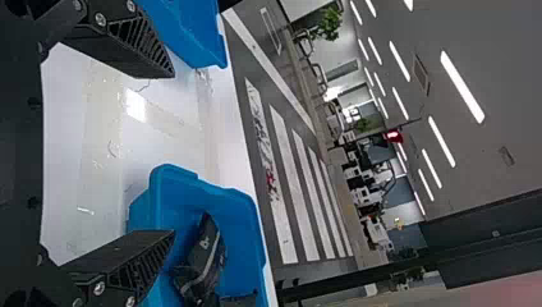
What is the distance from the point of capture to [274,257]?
245.2cm

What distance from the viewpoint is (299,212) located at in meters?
3.607

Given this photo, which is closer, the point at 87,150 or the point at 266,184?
the point at 87,150

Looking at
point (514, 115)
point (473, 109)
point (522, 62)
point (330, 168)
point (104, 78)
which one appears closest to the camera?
point (104, 78)

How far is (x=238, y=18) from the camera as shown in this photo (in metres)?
4.386

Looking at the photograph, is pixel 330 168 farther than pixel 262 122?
Yes

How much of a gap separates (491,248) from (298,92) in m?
6.264

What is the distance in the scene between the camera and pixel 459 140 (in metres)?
5.049

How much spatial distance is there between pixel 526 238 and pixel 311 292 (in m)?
1.072

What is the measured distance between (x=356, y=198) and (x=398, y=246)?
445.8 cm

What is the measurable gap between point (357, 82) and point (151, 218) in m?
8.815

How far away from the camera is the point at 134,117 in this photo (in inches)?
16.57

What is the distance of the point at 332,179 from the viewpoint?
7272 mm

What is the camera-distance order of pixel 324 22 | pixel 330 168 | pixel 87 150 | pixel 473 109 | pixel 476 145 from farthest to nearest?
1. pixel 324 22
2. pixel 330 168
3. pixel 476 145
4. pixel 473 109
5. pixel 87 150

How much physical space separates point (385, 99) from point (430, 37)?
369.6cm

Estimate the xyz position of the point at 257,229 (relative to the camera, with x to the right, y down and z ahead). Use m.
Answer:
(-0.031, 0.135, 0.485)

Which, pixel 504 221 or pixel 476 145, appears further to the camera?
pixel 476 145

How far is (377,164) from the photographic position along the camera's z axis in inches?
420.30

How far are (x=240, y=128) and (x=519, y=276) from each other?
222.1 cm

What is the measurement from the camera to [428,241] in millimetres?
1466

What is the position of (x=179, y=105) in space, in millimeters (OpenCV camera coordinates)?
(-187, -91, 542)

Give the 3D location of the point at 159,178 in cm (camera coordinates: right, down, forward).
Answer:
(-13.1, 2.9, 31.1)

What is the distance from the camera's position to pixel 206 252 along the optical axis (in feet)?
1.254
